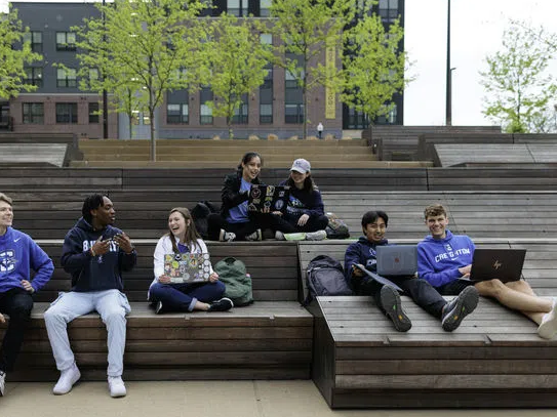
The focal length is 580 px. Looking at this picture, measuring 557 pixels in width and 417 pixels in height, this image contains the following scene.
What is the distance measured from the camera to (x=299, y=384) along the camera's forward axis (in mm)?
5153

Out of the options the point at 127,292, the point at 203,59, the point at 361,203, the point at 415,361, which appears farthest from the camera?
the point at 203,59

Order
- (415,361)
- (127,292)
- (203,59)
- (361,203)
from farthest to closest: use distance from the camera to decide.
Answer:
(203,59)
(361,203)
(127,292)
(415,361)

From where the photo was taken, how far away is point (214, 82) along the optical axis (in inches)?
1243

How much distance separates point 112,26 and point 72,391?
1992cm

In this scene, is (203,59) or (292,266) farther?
(203,59)

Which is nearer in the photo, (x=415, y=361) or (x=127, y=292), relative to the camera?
(x=415, y=361)

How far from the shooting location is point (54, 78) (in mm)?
58795

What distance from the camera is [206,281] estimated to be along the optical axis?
554 cm

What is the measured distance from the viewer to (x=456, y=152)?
15939mm

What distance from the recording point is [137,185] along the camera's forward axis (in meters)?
11.1

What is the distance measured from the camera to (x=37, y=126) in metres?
58.3

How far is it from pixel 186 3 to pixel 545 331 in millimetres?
20879

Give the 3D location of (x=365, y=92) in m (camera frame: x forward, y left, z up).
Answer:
(35.28, -5.26, 7.02)

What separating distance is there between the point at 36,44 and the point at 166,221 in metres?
57.7

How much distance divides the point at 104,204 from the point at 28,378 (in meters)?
1.69

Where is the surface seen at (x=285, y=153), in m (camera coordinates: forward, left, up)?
(19.29, -0.23, 1.84)

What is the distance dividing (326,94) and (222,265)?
56179 mm

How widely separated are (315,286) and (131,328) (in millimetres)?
1748

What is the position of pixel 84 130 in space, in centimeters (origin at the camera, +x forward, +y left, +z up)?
(5881, 1985, 798)

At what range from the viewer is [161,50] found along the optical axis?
70.7ft

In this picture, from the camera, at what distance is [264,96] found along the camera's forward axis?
201ft

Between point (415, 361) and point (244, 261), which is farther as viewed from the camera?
point (244, 261)
